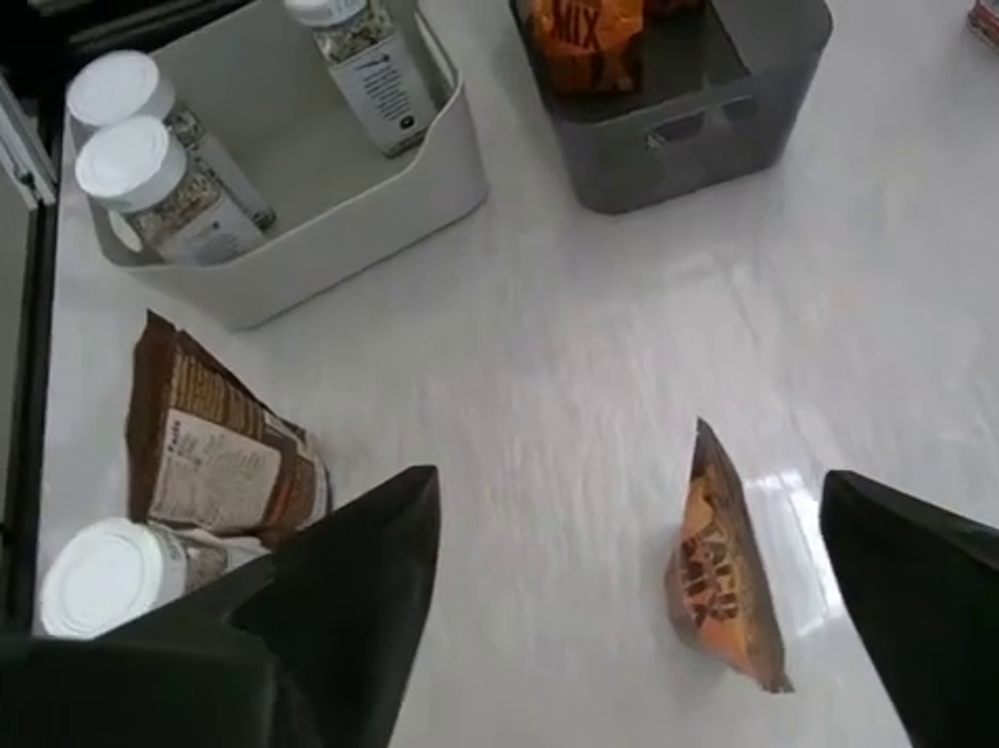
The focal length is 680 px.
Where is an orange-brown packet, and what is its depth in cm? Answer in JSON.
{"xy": [596, 69], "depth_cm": 38.6}
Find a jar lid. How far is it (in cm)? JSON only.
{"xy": [132, 157], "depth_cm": 29.8}
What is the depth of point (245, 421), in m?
0.281
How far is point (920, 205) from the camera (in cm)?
35.8
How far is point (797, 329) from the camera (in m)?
0.341
